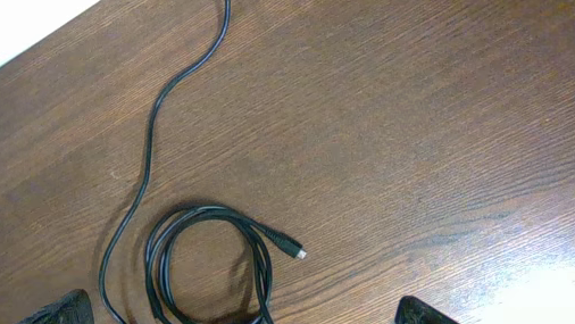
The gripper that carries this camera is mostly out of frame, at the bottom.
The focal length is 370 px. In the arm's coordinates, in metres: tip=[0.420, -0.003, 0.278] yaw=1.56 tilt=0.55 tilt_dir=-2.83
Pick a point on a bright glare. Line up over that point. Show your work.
Bright glare: at (522, 309)
Spot straight below the gripper: (301, 243)
Offset right in the picture ≈ 0.199 m
Offset up in the picture ≈ -0.058 m
Picture right, in the arm's axes = (cos(yaw), sin(yaw)) = (cos(1.56), sin(1.56)) = (0.011, 1.000)
Picture up, in the arm's axes = (-sin(yaw), cos(yaw)) = (-1.000, 0.011)
Move = offset right × picture right + offset up × picture up = 0.199 × (0.011, 1.000) + (-0.058) × (-1.000, 0.011) = (0.060, 0.198) m
Target = tip + move = (0.420, -0.003) + (0.060, 0.198) = (0.480, 0.195) m
Length of the move = √(0.060² + 0.198²) = 0.207 m
Lined up before moving (within 0.02 m)? 0.207 ≥ 0.02, so no
